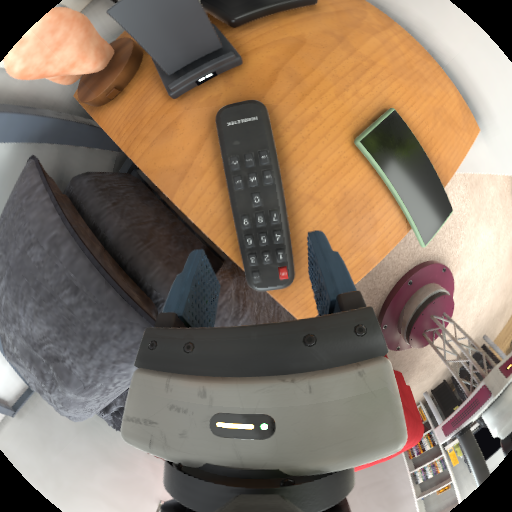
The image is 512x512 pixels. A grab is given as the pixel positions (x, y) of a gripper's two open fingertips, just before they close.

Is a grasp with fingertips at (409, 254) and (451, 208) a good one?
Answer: No

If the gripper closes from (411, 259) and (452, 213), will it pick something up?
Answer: No

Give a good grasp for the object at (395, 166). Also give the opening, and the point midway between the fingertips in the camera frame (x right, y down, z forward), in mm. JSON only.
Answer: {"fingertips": [[387, 205], [430, 156]], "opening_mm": 90, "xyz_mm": [160, -79, 142]}

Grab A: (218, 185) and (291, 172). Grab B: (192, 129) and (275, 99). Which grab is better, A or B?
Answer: A

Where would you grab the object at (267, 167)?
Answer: [[220, 202], [296, 189]]

